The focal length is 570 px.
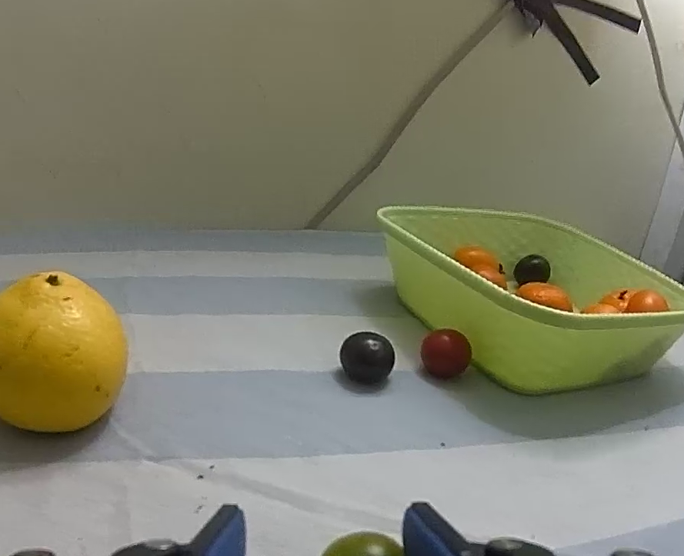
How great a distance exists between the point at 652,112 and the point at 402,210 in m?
0.417

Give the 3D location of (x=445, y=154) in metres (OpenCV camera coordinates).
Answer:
(0.099, -0.121, 0.545)

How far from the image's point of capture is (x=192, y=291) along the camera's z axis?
35.2 centimetres

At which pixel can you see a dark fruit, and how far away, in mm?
[367,357], 270 mm

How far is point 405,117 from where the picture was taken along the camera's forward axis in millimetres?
518

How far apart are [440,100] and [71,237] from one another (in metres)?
0.349

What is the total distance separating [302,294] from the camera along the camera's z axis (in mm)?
365

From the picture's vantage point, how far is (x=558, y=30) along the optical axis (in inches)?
20.37

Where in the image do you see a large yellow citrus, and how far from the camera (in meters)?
(51, 352), 0.187 meters

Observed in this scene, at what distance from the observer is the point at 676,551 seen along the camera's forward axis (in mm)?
187

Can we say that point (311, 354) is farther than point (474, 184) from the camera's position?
No

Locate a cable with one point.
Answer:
(653, 44)

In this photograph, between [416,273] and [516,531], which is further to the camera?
[416,273]

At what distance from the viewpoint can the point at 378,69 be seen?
49.2cm

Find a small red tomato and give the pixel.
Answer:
[444, 352]

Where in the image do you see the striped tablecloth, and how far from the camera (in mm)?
(241,424), 232 mm

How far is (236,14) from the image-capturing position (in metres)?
0.436

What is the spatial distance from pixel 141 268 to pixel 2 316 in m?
0.193

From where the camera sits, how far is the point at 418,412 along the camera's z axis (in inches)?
10.14

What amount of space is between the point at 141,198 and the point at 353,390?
0.981 feet

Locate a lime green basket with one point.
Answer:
(542, 294)

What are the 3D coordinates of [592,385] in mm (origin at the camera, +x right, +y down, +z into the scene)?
(142, 57, 300)

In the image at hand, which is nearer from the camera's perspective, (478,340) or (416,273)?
(478,340)
